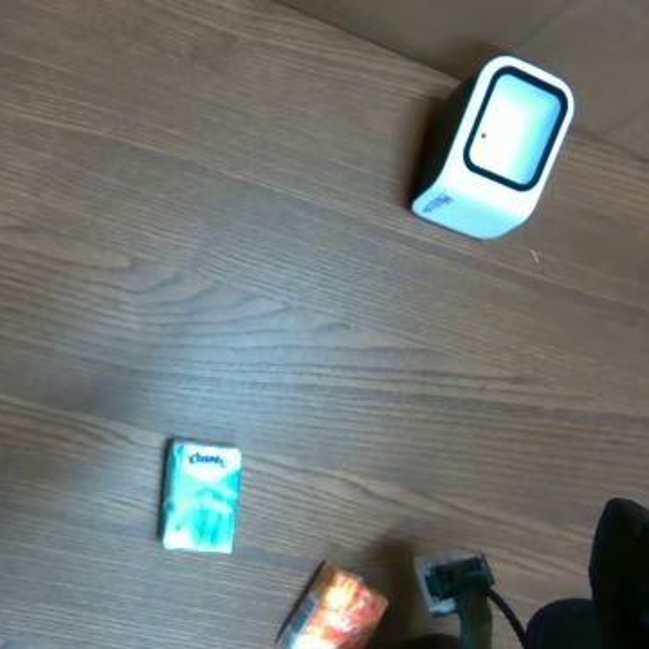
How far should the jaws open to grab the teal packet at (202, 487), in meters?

0.053 m

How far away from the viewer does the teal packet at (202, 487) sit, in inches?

16.5 in

